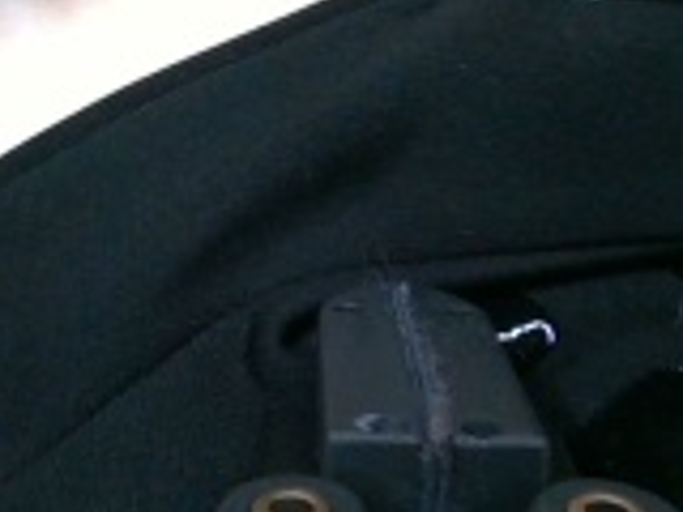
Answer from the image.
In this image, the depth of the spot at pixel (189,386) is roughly 10.3 centimetres.
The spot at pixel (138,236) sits 11.3 centimetres from the camera.
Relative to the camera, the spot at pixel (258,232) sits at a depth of 11.3 centimetres.
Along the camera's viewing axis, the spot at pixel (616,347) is 10.3 centimetres out.
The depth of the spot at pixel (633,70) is 12.3 centimetres.
